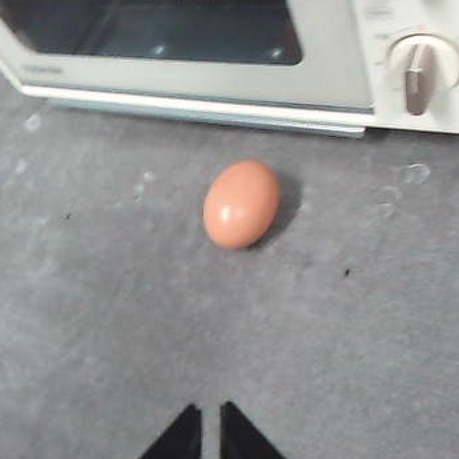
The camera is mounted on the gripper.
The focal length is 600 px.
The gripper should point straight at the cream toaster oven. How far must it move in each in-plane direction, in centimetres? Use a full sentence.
The in-plane displacement between the gripper axis and the cream toaster oven amounts to 6.9 cm right and 7.1 cm up.
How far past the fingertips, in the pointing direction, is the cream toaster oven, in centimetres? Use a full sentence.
The gripper's remaining advance to be level with the cream toaster oven is 23.3 cm.
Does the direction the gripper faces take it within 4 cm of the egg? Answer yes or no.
Yes
